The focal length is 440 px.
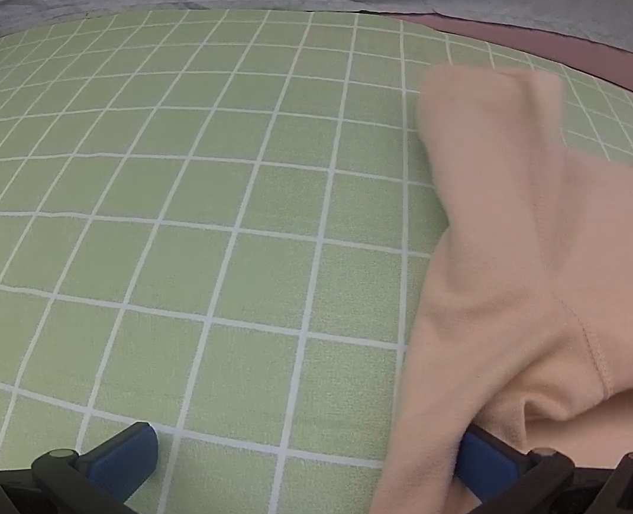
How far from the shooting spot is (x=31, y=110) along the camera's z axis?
268mm

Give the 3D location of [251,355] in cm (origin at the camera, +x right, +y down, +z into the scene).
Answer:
(-2.4, 3.7, 16.2)

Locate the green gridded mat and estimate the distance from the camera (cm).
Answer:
[185, 247], 19.1 cm

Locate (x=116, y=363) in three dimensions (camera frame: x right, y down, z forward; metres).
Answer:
(-0.078, 0.040, 0.157)

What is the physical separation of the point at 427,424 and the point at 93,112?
10.69 inches

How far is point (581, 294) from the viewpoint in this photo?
0.164 meters

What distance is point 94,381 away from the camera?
15.2 centimetres

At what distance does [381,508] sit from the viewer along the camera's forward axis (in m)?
0.116

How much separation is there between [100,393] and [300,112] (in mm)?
189

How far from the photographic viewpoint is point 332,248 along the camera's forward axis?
0.638 feet

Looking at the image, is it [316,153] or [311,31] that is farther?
[311,31]

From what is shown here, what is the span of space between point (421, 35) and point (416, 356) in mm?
298

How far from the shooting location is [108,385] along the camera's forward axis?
151mm

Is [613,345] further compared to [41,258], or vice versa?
[41,258]

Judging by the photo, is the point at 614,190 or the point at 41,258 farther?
the point at 614,190

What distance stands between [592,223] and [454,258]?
0.107 meters

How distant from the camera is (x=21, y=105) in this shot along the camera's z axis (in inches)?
10.76

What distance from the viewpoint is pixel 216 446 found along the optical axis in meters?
0.141
